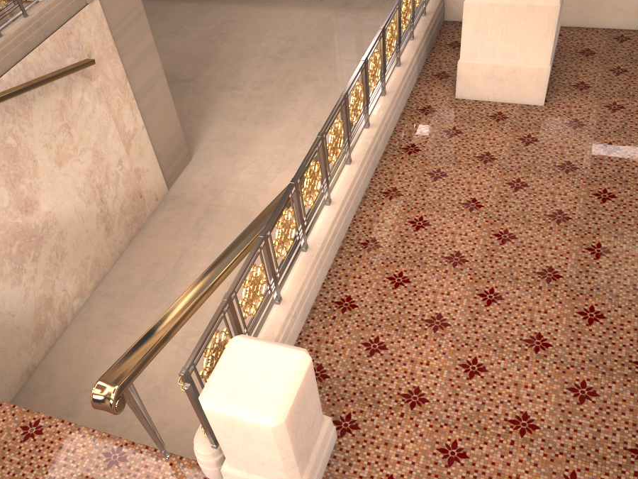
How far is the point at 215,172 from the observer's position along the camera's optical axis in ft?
33.0

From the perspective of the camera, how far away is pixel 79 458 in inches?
128

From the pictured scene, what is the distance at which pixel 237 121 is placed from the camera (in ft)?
36.3

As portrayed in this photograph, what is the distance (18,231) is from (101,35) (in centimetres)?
266

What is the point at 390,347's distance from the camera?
3585 millimetres

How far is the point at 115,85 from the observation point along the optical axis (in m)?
8.33

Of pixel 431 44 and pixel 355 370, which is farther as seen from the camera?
pixel 431 44

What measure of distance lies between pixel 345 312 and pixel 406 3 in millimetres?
2754

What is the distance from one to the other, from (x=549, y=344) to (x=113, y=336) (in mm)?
5842

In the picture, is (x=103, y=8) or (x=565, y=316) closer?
(x=565, y=316)

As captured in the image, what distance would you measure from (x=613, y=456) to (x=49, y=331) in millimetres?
6751

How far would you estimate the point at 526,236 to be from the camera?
4.12m

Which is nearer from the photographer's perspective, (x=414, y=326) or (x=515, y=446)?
(x=515, y=446)

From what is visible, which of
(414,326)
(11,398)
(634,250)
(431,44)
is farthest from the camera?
(11,398)

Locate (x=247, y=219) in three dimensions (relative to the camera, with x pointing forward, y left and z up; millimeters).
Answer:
(9147, 1048, 283)

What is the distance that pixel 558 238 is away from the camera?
160 inches

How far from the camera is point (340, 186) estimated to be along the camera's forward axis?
4.29 meters

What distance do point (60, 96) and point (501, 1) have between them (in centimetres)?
508

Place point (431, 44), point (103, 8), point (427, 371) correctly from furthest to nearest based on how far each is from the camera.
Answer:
point (103, 8), point (431, 44), point (427, 371)

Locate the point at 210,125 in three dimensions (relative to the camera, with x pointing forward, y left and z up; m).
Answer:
(11.07, 1.89, 1.96)

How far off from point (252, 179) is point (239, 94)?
2.56m

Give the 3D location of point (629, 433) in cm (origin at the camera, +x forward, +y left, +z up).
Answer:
(305, -154, -96)

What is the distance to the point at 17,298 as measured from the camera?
7.13m
